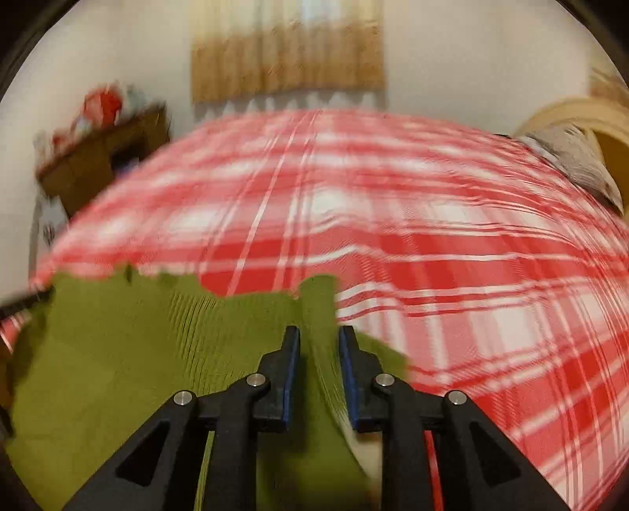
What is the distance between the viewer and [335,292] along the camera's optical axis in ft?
0.56

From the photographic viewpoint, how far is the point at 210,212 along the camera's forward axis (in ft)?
0.89

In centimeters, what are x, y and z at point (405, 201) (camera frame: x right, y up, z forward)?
(10.7, 8.3, 27.4)

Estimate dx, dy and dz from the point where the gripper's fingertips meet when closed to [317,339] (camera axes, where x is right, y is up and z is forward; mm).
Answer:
(-1, -4, 9)

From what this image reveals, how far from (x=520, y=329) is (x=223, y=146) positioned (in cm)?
63.9

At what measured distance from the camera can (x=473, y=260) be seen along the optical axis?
200mm

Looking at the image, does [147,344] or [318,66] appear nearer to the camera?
[147,344]

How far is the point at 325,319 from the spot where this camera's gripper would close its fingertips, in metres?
0.02

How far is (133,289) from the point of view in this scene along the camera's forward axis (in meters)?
0.17

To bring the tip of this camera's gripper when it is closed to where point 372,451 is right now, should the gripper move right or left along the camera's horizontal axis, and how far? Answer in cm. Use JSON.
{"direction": "right", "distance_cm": 2.6}

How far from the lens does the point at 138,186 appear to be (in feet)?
1.20

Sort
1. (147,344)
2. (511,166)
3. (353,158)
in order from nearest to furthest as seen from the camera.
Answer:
1. (147,344)
2. (353,158)
3. (511,166)

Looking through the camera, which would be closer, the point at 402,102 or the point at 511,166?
the point at 511,166

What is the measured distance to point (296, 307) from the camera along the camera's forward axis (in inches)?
6.34

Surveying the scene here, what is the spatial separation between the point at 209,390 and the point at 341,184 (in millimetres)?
274

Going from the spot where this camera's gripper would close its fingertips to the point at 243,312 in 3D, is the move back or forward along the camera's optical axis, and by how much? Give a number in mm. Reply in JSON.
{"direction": "forward", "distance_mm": 30}

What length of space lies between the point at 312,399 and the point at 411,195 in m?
0.27

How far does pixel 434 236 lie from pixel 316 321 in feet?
0.52

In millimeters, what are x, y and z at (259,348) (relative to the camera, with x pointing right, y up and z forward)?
(-35, -48, 140)

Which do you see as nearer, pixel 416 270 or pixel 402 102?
pixel 416 270

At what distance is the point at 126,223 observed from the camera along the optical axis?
268 millimetres

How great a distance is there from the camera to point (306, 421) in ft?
0.34

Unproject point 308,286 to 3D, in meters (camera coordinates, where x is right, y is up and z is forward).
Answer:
(-0.006, -0.012, 0.174)

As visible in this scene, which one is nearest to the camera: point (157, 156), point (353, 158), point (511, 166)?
point (353, 158)

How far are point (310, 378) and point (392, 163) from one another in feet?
1.21

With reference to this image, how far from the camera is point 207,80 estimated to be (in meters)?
1.27

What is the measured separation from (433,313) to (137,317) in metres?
0.23
